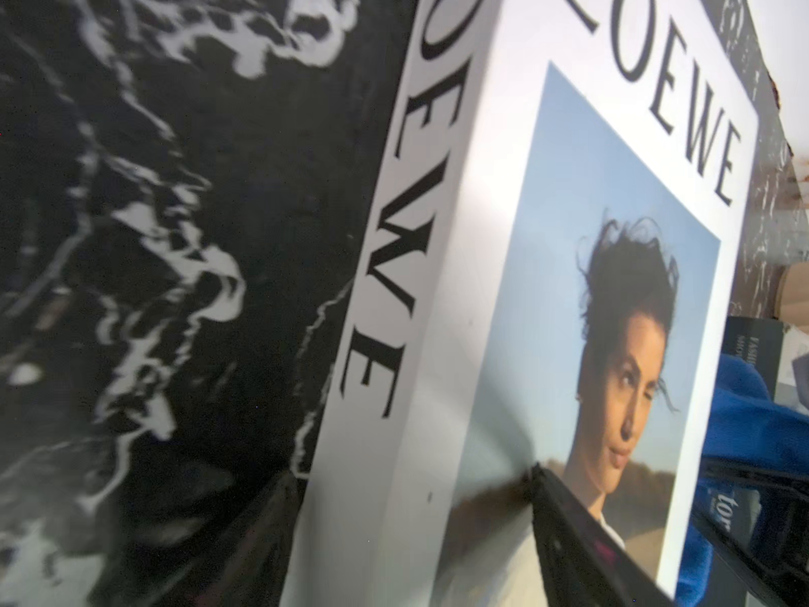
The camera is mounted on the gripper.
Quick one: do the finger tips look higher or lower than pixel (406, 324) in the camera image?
lower
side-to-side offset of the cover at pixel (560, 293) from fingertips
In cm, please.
4.0 centimetres right
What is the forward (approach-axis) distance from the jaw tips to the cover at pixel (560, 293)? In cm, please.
about 2.3 centimetres
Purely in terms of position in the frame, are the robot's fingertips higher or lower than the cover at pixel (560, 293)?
lower
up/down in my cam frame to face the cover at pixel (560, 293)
up
